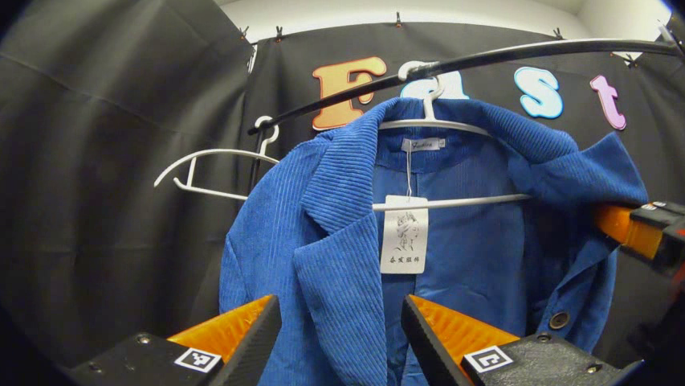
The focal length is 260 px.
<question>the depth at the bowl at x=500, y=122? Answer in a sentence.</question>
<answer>I can't spot any bowl.</answer>
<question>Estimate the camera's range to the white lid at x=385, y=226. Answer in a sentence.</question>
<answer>I can't answer that: there isn't a white lid in the photo.</answer>
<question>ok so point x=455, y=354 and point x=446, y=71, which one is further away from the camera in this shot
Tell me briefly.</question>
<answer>Point x=446, y=71, by depth.</answer>
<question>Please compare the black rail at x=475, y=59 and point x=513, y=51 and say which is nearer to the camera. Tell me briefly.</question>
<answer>Point x=513, y=51, by the look of it.</answer>
